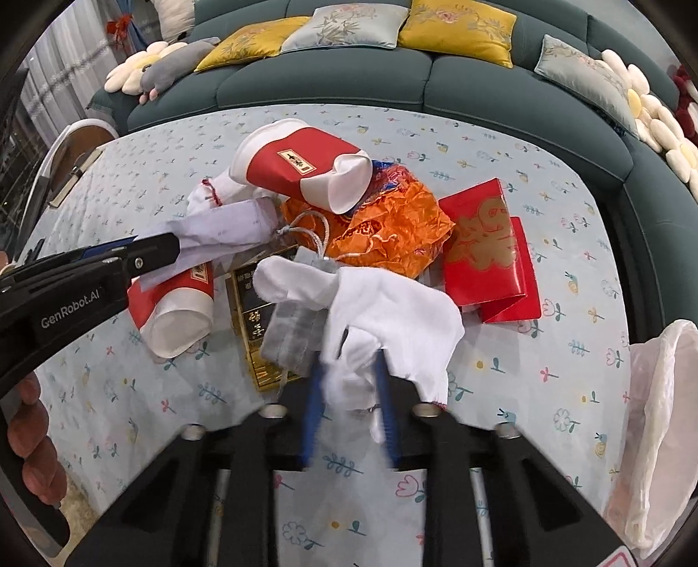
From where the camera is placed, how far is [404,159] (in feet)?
0.815

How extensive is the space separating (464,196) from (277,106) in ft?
1.135

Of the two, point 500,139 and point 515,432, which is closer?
point 515,432

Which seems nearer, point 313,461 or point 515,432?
point 515,432

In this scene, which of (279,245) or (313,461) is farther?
(279,245)

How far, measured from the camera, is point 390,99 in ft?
1.916

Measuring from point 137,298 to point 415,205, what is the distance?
20.7 centimetres

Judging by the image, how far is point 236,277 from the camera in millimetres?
183

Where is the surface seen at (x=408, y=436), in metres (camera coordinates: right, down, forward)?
(0.017, 0.041, 0.069)

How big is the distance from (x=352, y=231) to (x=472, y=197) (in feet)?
0.303

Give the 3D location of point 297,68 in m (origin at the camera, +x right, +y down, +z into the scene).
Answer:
(-0.160, -0.682, 0.597)

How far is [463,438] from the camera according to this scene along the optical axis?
0.204ft

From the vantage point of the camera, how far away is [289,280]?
127 mm

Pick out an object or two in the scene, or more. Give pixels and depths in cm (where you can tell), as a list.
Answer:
- black-and-gold box [258,322]: 16.5 cm
- white cloth glove [384,305]: 13.5 cm
- white plastic bag [655,414]
- grey mask [292,331]: 14.5 cm
- orange wrapper [392,230]: 16.1 cm
- paper [230,230]: 16.2 cm

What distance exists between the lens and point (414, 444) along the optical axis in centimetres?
6.7

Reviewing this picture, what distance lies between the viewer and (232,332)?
0.176 metres

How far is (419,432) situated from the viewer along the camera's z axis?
0.071 m

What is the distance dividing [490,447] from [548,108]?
0.838 metres
